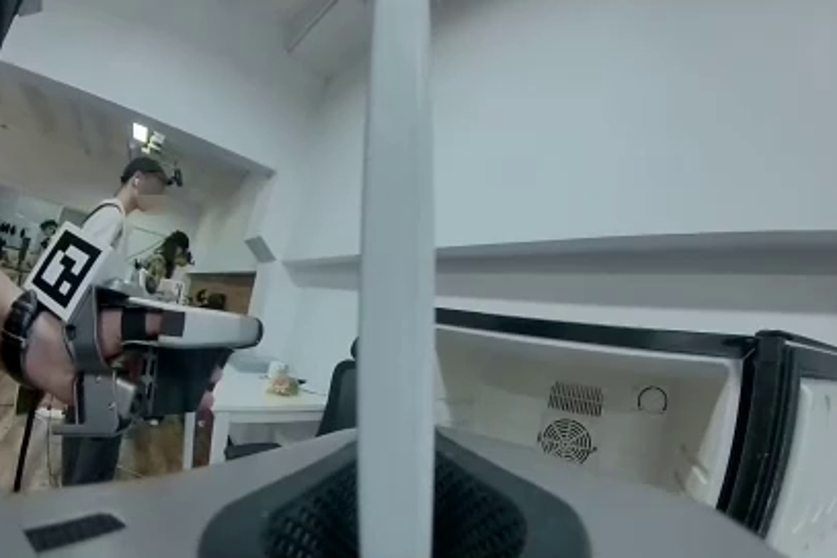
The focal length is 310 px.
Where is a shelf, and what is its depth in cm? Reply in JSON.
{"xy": [396, 236], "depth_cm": 6.8}
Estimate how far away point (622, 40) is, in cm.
70.6
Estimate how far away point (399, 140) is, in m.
0.070
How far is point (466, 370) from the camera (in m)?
0.499
